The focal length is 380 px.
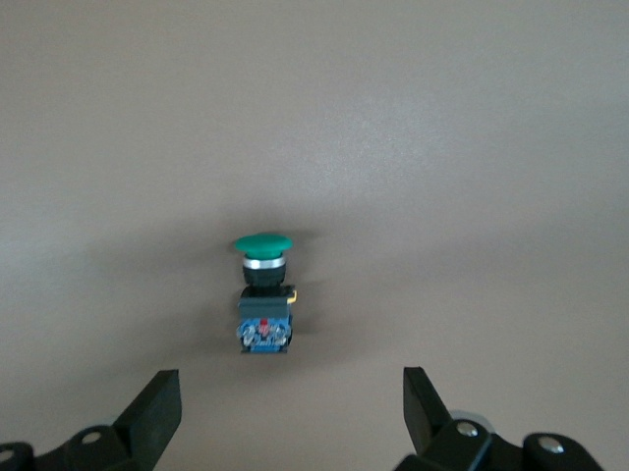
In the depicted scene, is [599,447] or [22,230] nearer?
[22,230]

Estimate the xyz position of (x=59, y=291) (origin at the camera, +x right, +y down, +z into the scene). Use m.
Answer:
(-0.188, 0.040, 0.275)

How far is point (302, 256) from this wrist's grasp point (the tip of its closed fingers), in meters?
0.123

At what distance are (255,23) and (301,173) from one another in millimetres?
106

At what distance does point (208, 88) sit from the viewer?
26.1cm

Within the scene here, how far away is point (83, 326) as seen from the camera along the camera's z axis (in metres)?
0.279

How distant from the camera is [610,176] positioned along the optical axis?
0.910 ft

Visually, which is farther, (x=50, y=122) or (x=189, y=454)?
(x=189, y=454)

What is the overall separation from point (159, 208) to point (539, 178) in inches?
10.85

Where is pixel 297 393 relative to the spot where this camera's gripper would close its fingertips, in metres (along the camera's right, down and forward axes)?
(-0.004, 0.061, 0.127)

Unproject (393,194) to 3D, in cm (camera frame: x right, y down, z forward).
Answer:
(5.5, -3.1, 27.4)

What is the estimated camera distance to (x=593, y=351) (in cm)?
29.4

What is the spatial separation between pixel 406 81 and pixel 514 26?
3.32 inches

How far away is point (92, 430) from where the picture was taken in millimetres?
105

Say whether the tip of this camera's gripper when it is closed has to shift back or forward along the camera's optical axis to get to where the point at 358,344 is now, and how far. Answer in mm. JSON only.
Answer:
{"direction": "forward", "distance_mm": 124}

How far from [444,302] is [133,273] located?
231 mm

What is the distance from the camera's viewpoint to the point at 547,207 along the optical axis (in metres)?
0.279

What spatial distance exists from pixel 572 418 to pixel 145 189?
0.372m

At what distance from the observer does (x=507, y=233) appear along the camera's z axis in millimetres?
280

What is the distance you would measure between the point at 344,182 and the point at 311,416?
7.14 inches

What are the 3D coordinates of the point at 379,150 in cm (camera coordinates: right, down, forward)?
(4.5, -6.2, 27.0)

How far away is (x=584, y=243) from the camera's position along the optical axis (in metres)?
0.283

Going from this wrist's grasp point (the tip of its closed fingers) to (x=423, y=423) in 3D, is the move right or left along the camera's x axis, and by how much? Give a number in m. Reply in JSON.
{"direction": "right", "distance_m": 0.045}

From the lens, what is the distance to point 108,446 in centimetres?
9.9
